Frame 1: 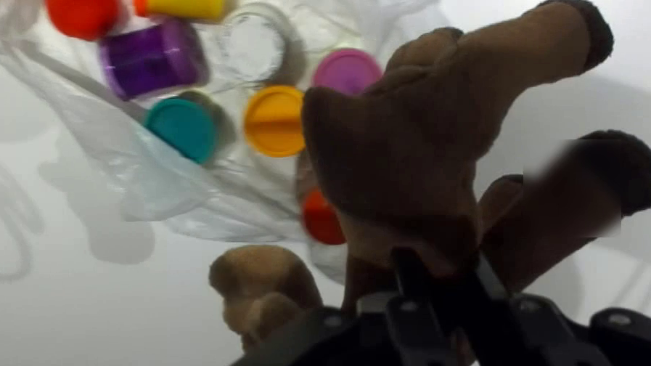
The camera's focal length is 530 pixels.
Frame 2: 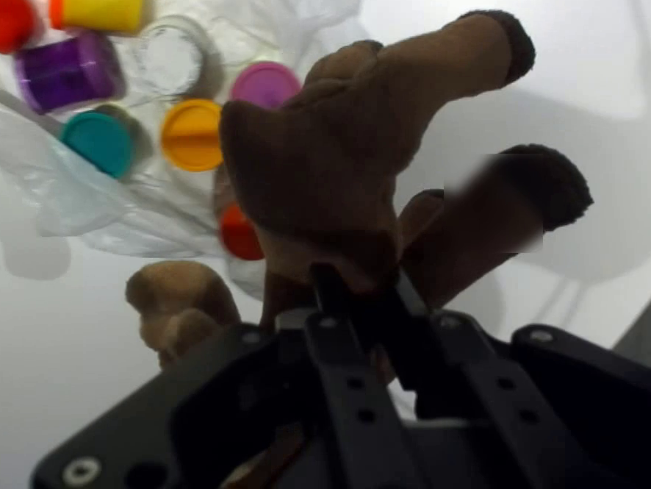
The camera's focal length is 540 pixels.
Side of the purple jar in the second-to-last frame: left.
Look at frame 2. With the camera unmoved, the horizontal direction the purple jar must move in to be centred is right.
